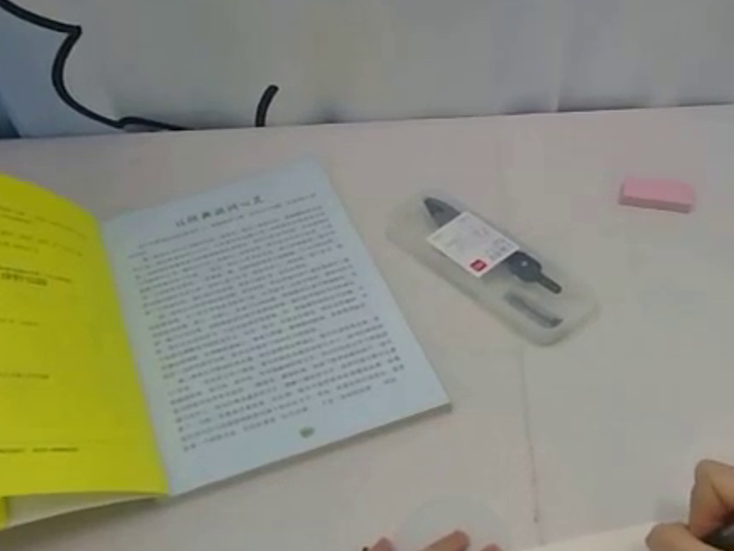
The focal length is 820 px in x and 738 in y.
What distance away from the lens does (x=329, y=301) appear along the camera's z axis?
0.501 m

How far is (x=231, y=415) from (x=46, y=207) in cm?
18.7

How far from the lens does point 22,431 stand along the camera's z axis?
394 millimetres

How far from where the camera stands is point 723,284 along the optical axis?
492 mm

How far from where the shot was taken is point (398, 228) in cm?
53.3

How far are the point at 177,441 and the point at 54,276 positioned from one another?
128mm

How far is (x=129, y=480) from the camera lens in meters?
0.413

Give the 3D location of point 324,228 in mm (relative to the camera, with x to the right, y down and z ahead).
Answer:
(-27, -33, 538)

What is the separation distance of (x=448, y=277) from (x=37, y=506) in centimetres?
26.8

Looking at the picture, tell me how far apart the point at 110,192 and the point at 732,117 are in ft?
1.448

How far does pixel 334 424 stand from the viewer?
444 millimetres

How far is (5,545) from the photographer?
0.425 m

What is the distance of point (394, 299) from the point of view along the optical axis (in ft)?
1.636

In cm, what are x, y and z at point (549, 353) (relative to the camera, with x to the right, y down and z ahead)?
(10.6, 5.0, 47.1)

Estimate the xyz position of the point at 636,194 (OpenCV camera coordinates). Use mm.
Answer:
(175, -57, 536)

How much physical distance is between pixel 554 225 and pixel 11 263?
0.327 m

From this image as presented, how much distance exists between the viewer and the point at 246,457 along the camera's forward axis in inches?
17.20
